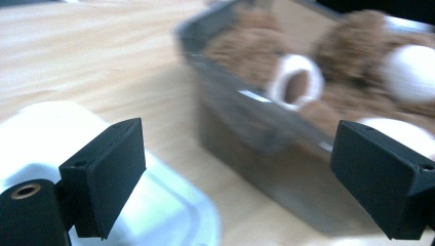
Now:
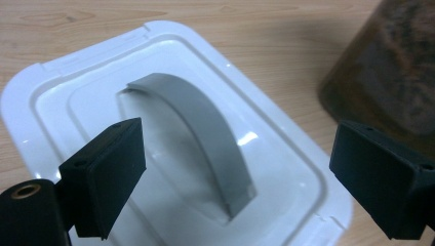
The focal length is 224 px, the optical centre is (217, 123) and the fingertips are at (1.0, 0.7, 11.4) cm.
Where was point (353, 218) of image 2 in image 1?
[221, 240]
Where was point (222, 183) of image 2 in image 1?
out of view
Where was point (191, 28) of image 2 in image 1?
[73, 100]
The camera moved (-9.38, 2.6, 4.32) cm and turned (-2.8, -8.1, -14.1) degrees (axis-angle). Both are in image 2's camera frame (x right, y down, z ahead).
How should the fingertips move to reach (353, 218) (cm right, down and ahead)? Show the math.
Same point in image 1: (221, 240)
Lens distortion: small
With the camera's turn undone = (221, 240) rotated by (2.8, 8.1, 14.1) degrees = (225, 228)
Disparity in x = 225 − 353 = -128 px
Pixels from centre = 225 − 217 = 8 px
Depth = (focal length × move right − pixels from centre × move ahead) / disparity = (224 × (-9.38) − 8 × 4.32) / (-128) = (-2101.12 − 34.56) / (-128) = -2135.68 / (-128) = 16.7 cm
Right of the camera ≈ 10.3 cm
Down from the camera ≈ 7.2 cm
From the fingertips = (right, down, depth) − fingertips = (10.3, 7.2, 16.7) − (1.0, 0.7, 11.4) = (9.3, 6.5, 5.3) cm
Would closing now pinch that exact spot? no
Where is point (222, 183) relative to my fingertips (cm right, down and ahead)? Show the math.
Same point in image 1: out of view, so can't triangulate
Depth ≈ 13.4 cm
Right of the camera = (x − centre x) × depth / focal length = (222 − 217) × 13.4 / 224 = 0.3 cm
Down from the camera = (y − centre y) × depth / focal length = (183 − 123) × 13.4 / 224 = 3.6 cm
From the fingertips = (right, down, depth) − fingertips = (0.3, 3.6, 13.4) − (1.0, 0.7, 11.4) = (-0.7, 2.9, 2.0) cm
Would closing now pinch that exact spot? no
